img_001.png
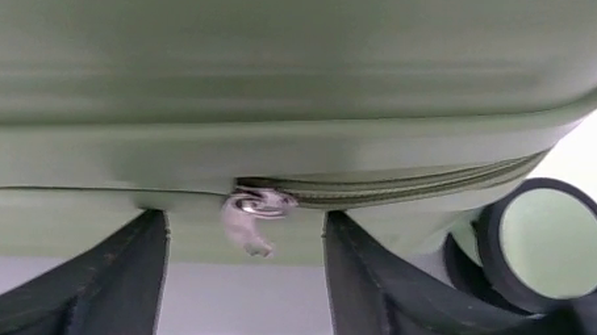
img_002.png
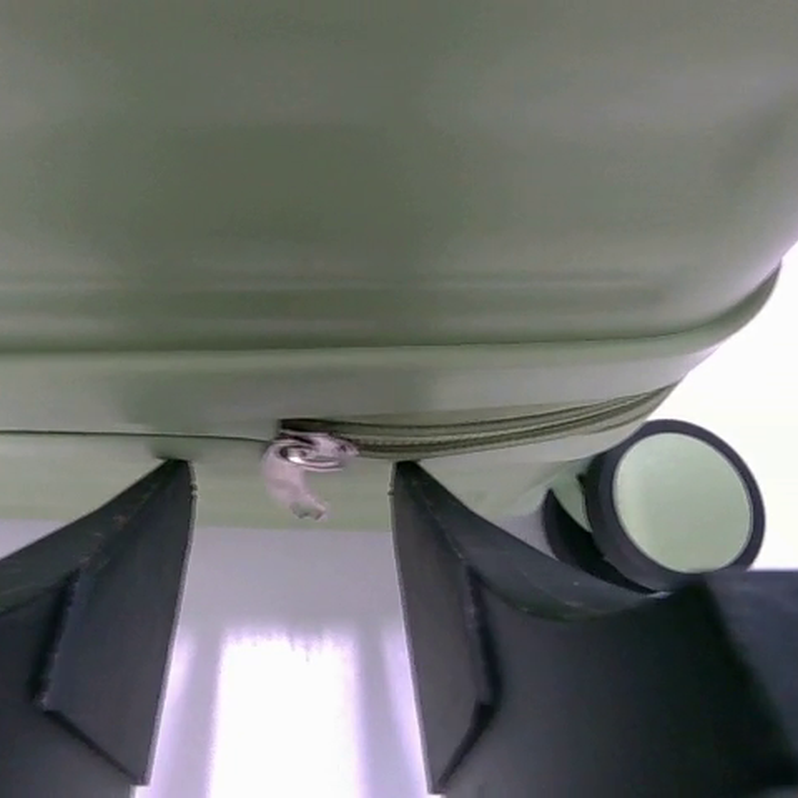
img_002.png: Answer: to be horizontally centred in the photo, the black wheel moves left.
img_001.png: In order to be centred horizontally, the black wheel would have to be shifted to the left.
